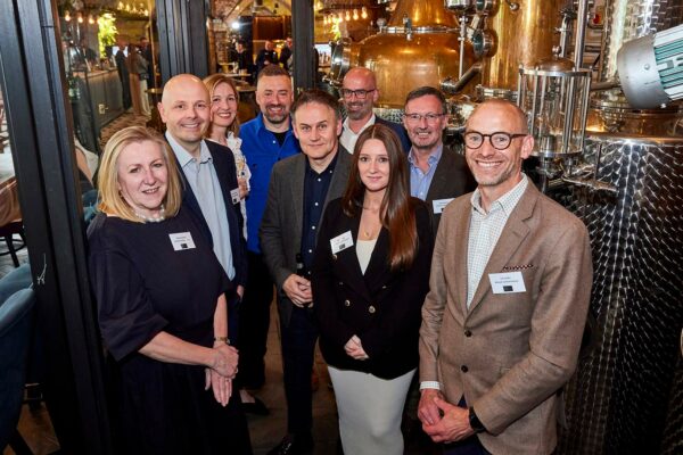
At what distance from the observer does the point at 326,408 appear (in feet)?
11.2

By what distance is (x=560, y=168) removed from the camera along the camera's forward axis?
252 cm

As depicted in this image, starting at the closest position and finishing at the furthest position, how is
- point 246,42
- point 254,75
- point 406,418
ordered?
point 406,418
point 254,75
point 246,42

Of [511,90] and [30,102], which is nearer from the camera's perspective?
[30,102]

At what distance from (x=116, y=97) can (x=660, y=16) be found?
7186 mm

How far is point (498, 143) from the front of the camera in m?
1.81

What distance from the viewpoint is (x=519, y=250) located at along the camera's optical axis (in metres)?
1.76

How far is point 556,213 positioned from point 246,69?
15521mm

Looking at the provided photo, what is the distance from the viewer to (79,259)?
1976 mm

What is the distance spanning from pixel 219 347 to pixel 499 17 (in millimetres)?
2459

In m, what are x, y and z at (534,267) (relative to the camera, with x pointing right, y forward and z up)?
(0.58, 1.74, -0.12)

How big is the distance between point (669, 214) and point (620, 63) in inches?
44.2

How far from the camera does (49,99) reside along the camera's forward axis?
70.8 inches

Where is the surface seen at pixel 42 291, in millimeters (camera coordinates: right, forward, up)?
(-1030, 2004, -222)

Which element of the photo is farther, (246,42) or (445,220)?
(246,42)

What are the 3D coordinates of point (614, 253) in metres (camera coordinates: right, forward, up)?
(1.22, 2.60, -0.11)

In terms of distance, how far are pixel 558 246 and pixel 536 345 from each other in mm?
304

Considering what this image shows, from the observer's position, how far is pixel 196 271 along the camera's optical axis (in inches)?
80.5

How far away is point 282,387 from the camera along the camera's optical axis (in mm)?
3674

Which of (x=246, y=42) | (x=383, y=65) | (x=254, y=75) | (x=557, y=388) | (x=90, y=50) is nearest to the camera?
(x=557, y=388)

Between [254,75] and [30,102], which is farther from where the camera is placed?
[254,75]

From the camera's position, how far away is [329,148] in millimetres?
2664

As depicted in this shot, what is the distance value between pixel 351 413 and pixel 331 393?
3.96 feet
